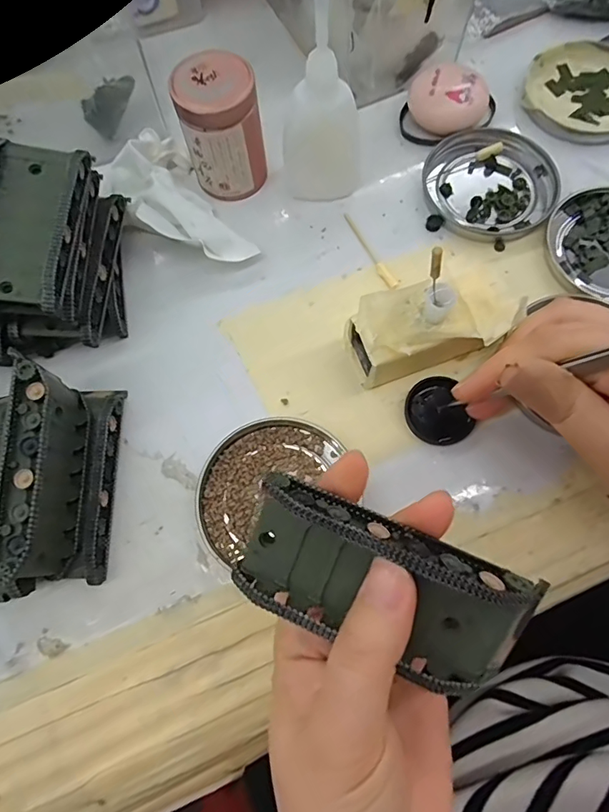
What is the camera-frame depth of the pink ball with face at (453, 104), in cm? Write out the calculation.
Edge pixels: (400, 109), (495, 109)
Actual span across the line of sight: about 5.9 cm
Apparent span = 495 - 400 = 95 px
Focal length: about 490 px
Distance from the camera = focal length * actual span / apparent span = 490 * 5.9 / 95 = 30.4 cm
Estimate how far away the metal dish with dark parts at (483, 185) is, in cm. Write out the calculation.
Edge pixels: (421, 183), (561, 183)
Actual span across the line of sight: about 8.5 cm
Apparent span = 561 - 421 = 140 px
Distance from the camera = focal length * actual span / apparent span = 490 * 8.5 / 140 = 29.8 cm
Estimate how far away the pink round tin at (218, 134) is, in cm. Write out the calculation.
Edge pixels: (207, 49), (228, 201)
Actual span across the line of sight: about 8.8 cm
Apparent span = sqrt((228 - 207)^2 + (201 - 49)^2) = 153 px
Distance from the camera = focal length * actual span / apparent span = 490 * 8.8 / 153 = 28.2 cm
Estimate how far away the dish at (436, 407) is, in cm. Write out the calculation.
Edge pixels: (405, 420), (475, 420)
Actual span across the line of sight: about 3.7 cm
Apparent span = 475 - 405 = 70 px
Distance from the camera = focal length * actual span / apparent span = 490 * 3.7 / 70 = 25.9 cm
